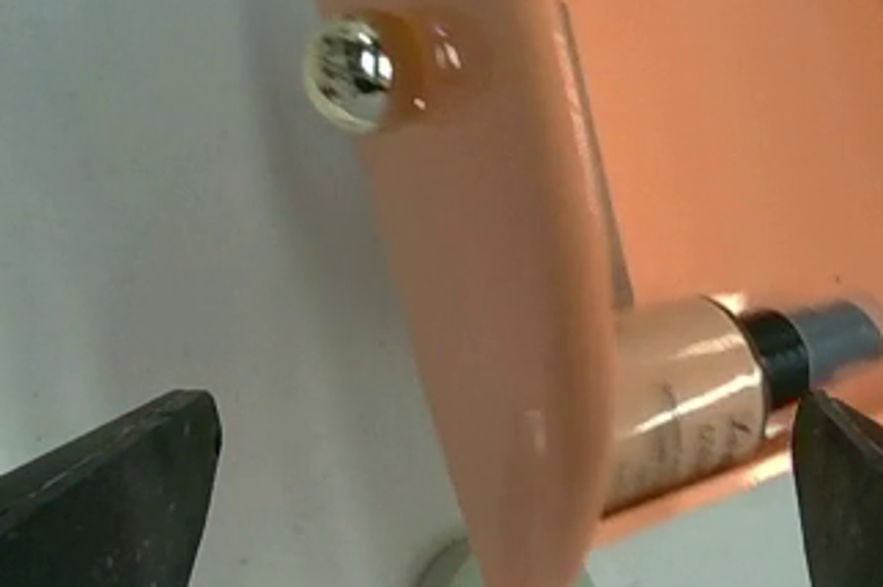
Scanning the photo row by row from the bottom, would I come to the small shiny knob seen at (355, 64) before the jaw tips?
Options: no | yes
no

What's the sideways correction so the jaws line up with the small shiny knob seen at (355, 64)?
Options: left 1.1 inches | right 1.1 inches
left 1.1 inches

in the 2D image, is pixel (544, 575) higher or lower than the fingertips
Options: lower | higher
lower

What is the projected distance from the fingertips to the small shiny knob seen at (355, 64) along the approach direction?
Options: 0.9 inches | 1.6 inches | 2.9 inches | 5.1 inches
2.9 inches

